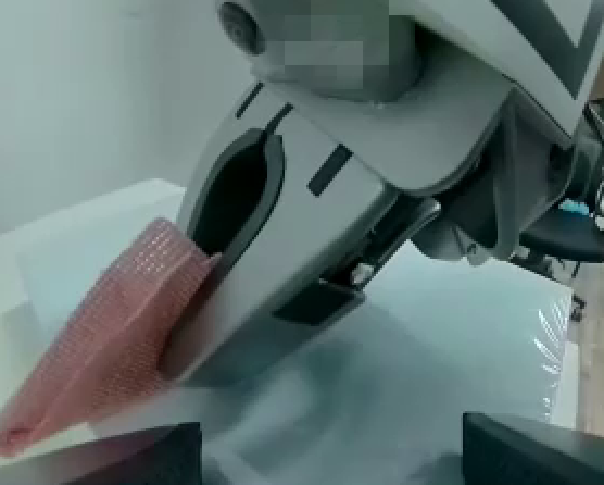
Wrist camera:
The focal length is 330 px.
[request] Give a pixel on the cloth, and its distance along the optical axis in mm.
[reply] (x=94, y=342), 90 millimeters
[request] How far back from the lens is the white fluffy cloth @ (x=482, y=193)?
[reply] not in the image
